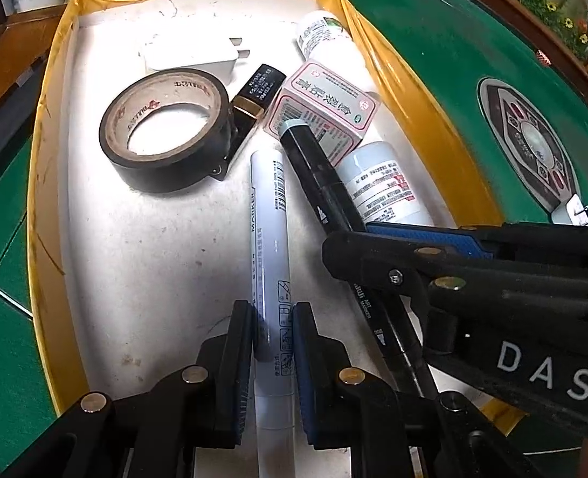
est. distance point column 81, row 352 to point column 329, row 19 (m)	0.22
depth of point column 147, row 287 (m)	0.12
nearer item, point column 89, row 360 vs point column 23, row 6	point column 89, row 360
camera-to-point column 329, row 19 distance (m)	0.18
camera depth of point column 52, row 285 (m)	0.08
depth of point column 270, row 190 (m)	0.13
